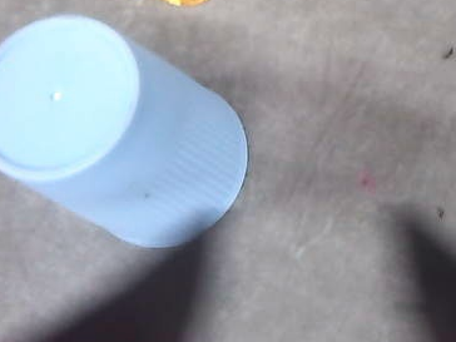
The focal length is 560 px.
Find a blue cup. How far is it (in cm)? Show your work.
Position in the image: (83, 115)
Edges: (67, 207), (152, 54)
Span in pixels = sqrt((152 - 67)^2 + (207 - 54)^2) = 175 px
Actual span ≈ 6.0 cm
Depth = focal length * actual span / span in pixels = 560 * 6.0 / 175 = 19.2 cm
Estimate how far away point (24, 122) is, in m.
0.180
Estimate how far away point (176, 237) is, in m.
0.262
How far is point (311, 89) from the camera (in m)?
0.291
